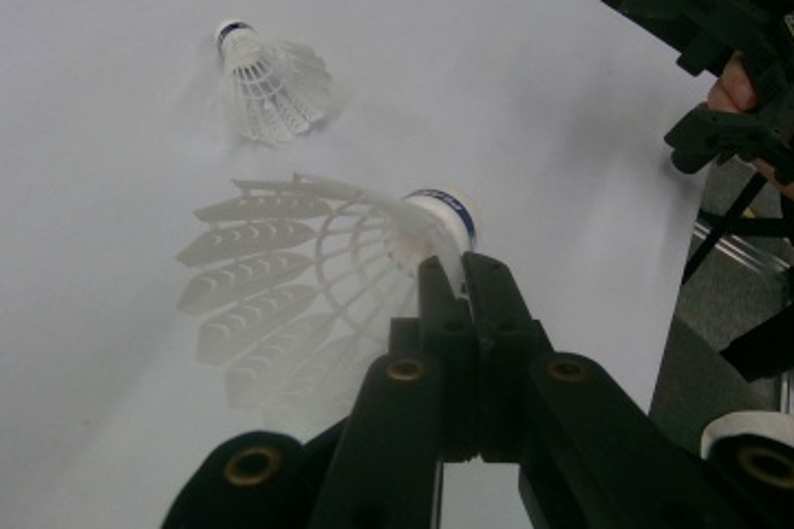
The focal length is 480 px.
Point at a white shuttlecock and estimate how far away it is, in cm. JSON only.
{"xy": [276, 80], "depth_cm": 30.0}
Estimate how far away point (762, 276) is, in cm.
138.3
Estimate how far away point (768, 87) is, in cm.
26.5
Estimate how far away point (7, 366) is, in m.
0.207
